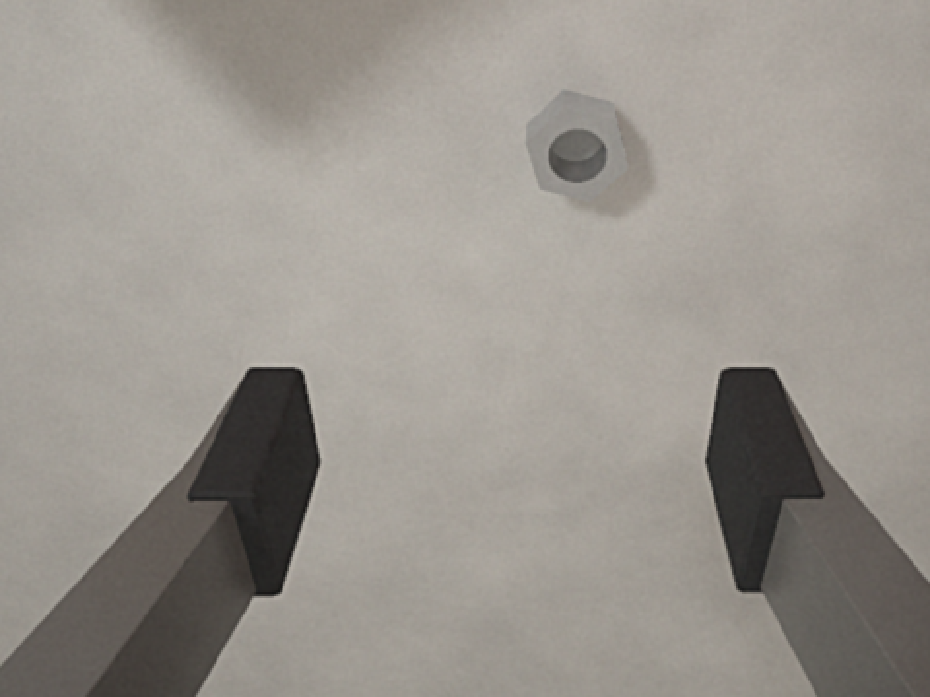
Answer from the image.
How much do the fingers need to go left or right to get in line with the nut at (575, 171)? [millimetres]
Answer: 15 millimetres right, approximately.
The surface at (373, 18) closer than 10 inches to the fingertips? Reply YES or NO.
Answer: YES.
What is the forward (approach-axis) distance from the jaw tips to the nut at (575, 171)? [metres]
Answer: Around 0.111 metres forward.
